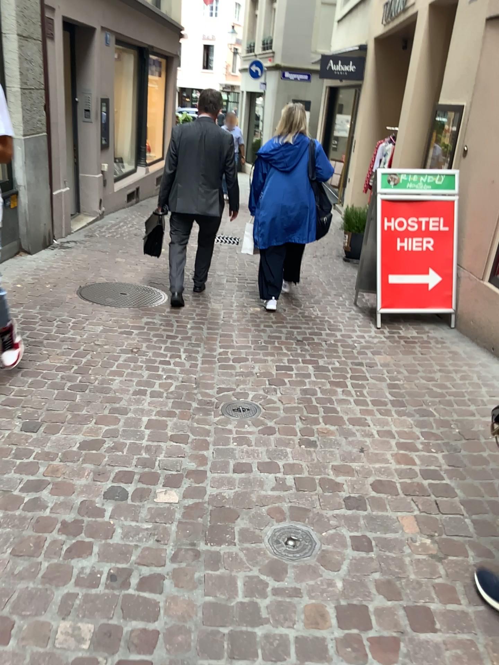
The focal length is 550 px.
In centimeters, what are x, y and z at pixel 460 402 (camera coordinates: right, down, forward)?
(116, 42, 302)

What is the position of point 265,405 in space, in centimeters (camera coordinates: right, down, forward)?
(9, 43, 294)

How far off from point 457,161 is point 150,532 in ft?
12.2

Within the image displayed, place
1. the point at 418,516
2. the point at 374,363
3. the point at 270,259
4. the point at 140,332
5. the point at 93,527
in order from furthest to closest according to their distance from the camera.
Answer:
the point at 270,259 > the point at 140,332 > the point at 374,363 > the point at 418,516 > the point at 93,527

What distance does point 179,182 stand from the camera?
4238 mm

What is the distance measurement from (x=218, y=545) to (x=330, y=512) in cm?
47

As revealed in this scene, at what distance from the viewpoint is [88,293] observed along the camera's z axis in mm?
4527

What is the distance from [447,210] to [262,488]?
294cm

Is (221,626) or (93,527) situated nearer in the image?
(221,626)

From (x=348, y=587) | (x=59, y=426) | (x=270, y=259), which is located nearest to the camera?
(x=348, y=587)

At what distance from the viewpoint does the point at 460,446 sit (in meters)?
2.60

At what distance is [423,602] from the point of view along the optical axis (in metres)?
1.73

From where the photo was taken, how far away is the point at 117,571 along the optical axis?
1.77 meters

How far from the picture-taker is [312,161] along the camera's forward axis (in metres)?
4.32

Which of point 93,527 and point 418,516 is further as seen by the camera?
point 418,516

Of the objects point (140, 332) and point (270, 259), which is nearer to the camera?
point (140, 332)

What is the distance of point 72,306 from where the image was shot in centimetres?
416

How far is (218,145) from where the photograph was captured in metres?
4.21

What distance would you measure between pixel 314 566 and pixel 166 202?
3166 mm

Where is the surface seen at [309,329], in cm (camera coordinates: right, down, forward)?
(45, 4, 412)

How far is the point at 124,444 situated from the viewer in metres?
2.48

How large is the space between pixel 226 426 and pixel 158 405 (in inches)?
15.4

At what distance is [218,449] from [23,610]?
1085 mm
